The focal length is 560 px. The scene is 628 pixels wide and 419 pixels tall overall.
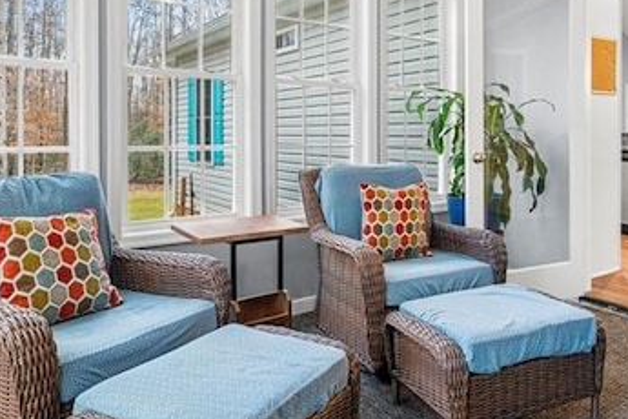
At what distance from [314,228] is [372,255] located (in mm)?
529

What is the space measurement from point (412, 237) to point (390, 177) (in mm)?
366

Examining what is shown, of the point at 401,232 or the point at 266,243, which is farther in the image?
the point at 266,243

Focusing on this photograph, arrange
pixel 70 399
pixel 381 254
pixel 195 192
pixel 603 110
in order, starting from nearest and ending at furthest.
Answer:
1. pixel 70 399
2. pixel 381 254
3. pixel 195 192
4. pixel 603 110

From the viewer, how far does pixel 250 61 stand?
3.21 meters

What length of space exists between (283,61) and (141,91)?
86 cm

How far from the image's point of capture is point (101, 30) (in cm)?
281

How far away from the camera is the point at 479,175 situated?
129 inches

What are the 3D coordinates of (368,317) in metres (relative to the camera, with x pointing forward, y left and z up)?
(2.42, -0.24, -0.45)

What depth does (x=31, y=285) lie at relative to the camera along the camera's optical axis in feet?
6.67

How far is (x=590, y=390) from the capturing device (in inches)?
81.7

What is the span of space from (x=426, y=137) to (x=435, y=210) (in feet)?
1.77

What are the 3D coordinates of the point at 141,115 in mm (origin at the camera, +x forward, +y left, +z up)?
(3060, 893, 507)

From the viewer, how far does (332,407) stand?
1.78 m

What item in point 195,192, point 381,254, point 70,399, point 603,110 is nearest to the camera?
point 70,399

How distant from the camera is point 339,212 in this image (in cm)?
284

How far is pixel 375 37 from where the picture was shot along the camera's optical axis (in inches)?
142

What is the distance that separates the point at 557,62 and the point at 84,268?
3.08m

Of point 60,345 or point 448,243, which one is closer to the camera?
point 60,345

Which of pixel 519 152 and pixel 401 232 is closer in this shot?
pixel 401 232

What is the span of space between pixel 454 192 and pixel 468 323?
1.87 metres

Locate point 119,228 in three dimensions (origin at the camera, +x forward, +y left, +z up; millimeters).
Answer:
(2999, 955, -79)

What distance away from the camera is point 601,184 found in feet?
13.0
